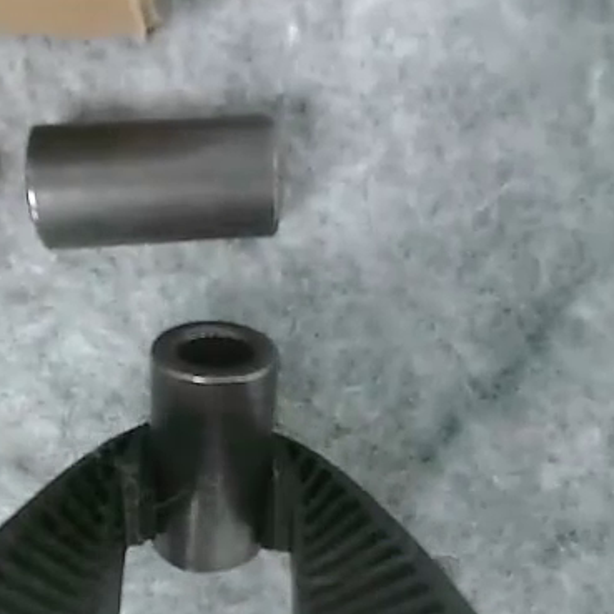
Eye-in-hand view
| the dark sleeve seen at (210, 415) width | 18mm |
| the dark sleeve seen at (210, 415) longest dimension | 38mm |
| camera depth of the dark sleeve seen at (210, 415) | 103mm |
